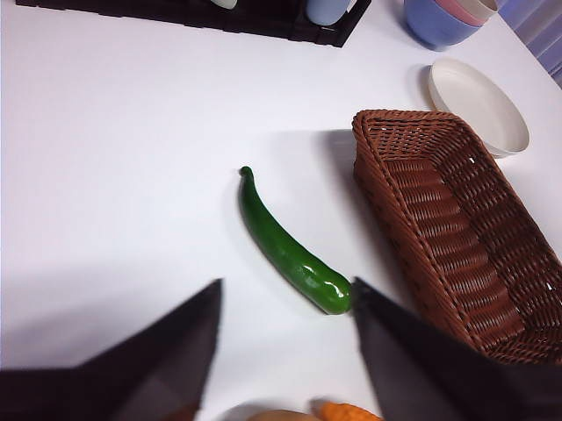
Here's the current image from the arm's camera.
**Camera-to-green cucumber near [285, 246] range?**
0.328 metres

**what's the forward distance to the dark reddish-brown wicker basket near [457, 238] from the fingertips along the gripper's axis**
0.292 metres

**Tell me which way, left or right, the TCP should go for the dark reddish-brown wicker basket near [457, 238].**
right

